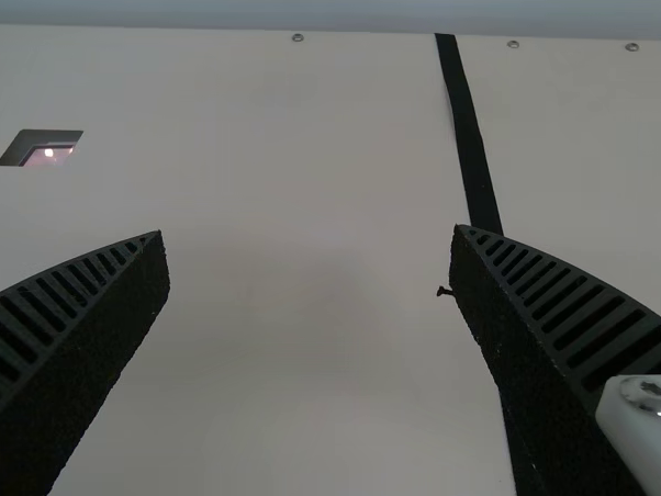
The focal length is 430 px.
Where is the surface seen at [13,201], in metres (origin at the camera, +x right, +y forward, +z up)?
(-0.265, 0.360, 0.039)

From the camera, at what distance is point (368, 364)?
0.275 meters

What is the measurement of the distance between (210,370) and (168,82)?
12.85 inches

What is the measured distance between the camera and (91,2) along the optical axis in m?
0.541

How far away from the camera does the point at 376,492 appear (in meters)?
0.233

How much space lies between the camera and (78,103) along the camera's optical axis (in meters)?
0.437

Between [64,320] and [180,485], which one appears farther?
[180,485]

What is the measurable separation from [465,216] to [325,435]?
19.9 centimetres

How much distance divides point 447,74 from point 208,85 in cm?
25.7

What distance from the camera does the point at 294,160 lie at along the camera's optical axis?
38.5 centimetres

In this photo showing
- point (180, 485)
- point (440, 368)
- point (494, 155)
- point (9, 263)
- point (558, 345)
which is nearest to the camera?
point (558, 345)

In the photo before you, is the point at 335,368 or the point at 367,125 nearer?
the point at 335,368

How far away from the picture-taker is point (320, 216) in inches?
13.66

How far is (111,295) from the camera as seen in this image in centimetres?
9.4

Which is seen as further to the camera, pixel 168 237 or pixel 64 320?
pixel 168 237

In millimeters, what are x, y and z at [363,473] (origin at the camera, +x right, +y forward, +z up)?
(19, 238, -125)

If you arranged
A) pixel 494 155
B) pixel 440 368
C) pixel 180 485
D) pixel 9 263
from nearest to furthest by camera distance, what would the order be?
1. pixel 180 485
2. pixel 440 368
3. pixel 9 263
4. pixel 494 155

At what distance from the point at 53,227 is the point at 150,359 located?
152mm

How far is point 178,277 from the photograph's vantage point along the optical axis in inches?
12.40

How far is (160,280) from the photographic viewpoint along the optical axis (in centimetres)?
11.7

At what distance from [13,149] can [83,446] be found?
0.973 feet

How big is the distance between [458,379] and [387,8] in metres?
0.461

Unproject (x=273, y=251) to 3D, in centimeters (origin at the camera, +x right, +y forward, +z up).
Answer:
(-4.3, 32.7, -0.3)
